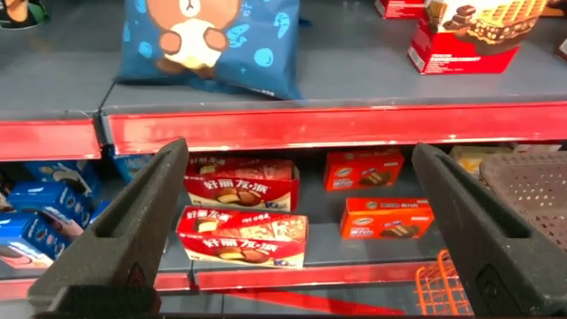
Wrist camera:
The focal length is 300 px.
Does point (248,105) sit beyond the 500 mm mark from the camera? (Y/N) N
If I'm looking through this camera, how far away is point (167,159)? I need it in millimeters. 104 mm
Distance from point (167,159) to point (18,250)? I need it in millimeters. 605 mm
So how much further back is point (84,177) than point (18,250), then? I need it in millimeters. 95 mm
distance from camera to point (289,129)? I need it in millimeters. 289 mm
